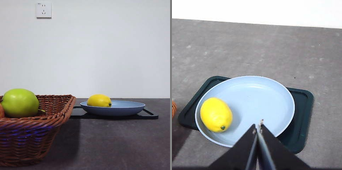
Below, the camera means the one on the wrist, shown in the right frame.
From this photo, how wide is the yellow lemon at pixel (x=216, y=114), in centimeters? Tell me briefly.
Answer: The physical width of the yellow lemon at pixel (x=216, y=114) comes out to 6.7 centimeters.
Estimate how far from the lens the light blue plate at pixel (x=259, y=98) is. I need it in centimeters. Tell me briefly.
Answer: The z-distance from the camera to the light blue plate at pixel (x=259, y=98) is 44.1 centimeters.
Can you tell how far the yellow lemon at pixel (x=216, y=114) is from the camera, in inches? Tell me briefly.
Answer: From the viewpoint of this photo, the yellow lemon at pixel (x=216, y=114) is 13.9 inches away.
